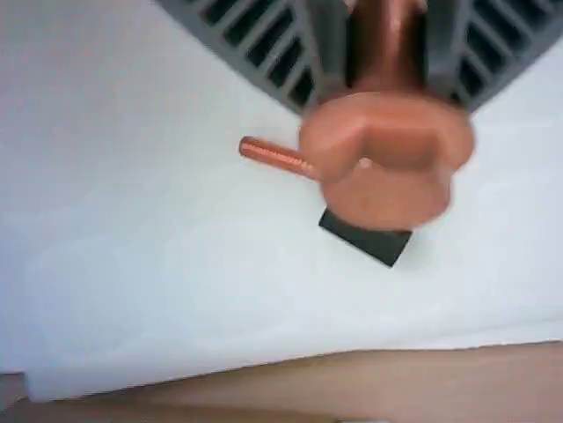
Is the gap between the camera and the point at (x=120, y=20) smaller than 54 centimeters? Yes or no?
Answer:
yes
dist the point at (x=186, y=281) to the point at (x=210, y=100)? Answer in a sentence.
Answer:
The segment joining the point at (x=186, y=281) and the point at (x=210, y=100) has a length of 14.9 centimeters.
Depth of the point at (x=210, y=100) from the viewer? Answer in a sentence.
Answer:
In this image, the depth of the point at (x=210, y=100) is roughly 33.4 centimeters.
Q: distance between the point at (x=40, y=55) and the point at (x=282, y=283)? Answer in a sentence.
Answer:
In the real scene, the point at (x=40, y=55) and the point at (x=282, y=283) are separated by 26.4 centimeters, point to point.
